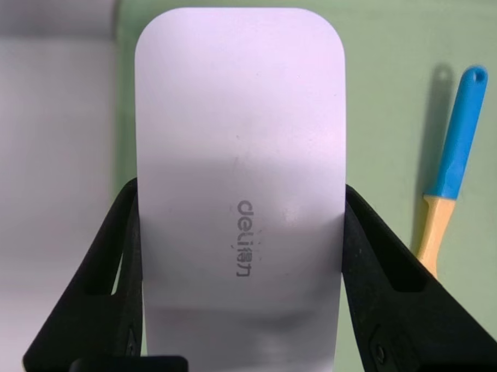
1. A vertical line starts at the photo's centre and slides sideways. To cross the blue handle before reaching a side edge, which way should it slide, right or left?
right
2. Say someone nudges the blue handle straight away from the middle of the picture. Would it slide left or right?
right
